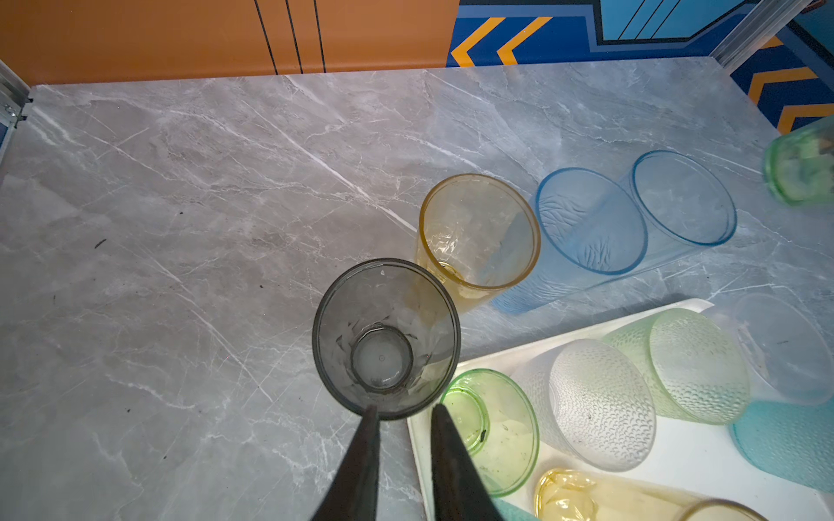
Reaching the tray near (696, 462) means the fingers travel 282 millimetres right, 206 millimetres down and 104 millimetres forward.
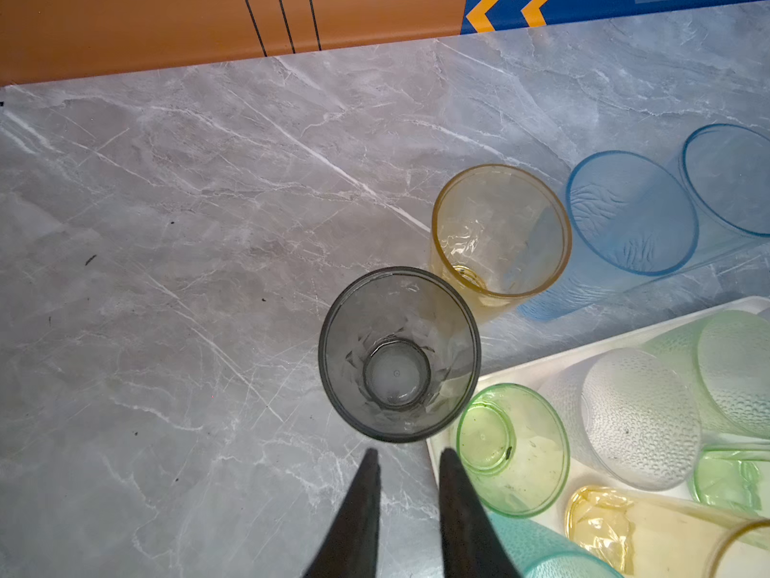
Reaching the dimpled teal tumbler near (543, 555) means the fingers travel 67 millimetres right, 98 millimetres down and 25 millimetres forward.
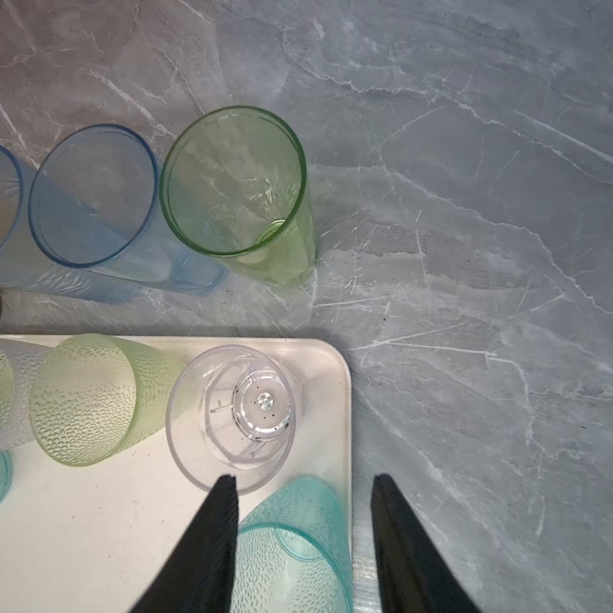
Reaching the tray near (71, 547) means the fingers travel 207 millimetres left, 233 millimetres down and 117 millimetres forward.
